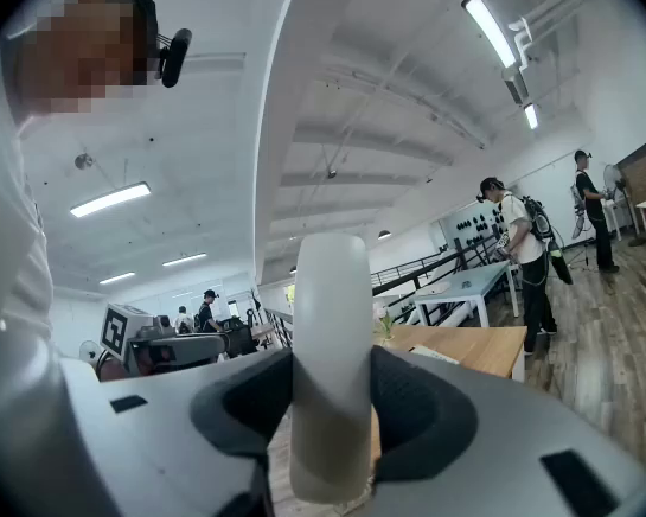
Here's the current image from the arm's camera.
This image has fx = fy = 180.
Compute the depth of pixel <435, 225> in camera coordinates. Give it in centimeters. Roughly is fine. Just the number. 542
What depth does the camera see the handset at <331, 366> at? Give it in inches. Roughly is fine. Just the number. 3
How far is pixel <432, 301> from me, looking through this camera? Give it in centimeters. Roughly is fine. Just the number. 156
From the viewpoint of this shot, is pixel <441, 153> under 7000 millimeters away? Yes.
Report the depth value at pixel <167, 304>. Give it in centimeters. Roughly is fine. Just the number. 415
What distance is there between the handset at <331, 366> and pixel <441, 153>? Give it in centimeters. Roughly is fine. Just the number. 602
